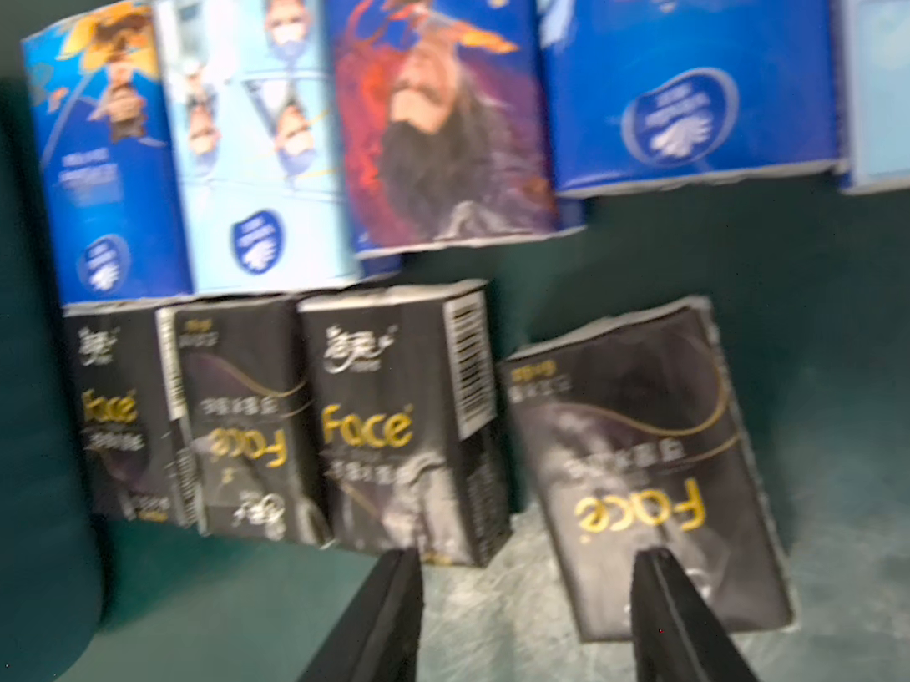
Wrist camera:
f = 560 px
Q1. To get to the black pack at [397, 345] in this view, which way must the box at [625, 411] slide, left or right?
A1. Left.

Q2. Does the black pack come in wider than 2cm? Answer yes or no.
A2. Yes.

